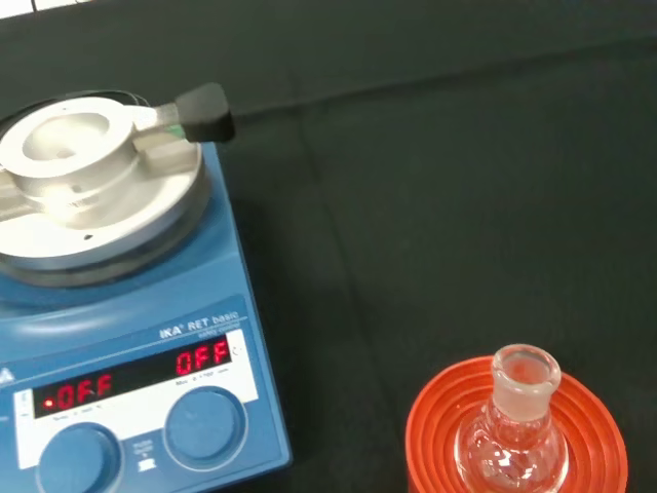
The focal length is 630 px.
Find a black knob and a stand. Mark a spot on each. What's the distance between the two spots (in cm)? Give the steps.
Black knob: at (204, 111), depth: about 37.4 cm
Stand: at (591, 438), depth: about 28.8 cm
Difference across the image: about 25.6 cm
Depth difference = 37.4 - 28.8 = 8.6 cm
Total distance = sqrt(difference across the image^2 + depth difference^2) = sqrt(25.6^2 + 8.6^2) = 27.0 cm
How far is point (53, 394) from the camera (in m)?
0.33
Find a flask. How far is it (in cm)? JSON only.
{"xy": [514, 427], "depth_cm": 26.4}
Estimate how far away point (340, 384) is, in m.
0.37
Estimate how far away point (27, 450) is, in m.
0.31
